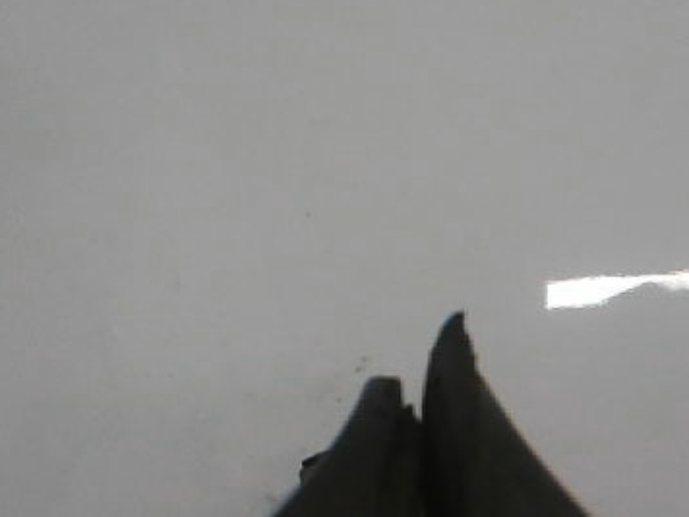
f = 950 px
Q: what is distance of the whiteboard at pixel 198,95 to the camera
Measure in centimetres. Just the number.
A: 37.1
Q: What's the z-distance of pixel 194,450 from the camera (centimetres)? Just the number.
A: 36.0
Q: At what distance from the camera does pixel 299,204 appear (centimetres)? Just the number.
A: 36.3
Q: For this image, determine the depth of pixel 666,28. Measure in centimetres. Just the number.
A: 34.8
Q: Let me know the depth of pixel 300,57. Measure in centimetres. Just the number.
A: 36.7
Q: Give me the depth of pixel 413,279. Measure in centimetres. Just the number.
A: 35.5
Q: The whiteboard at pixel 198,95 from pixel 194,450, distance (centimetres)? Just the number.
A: 13.4
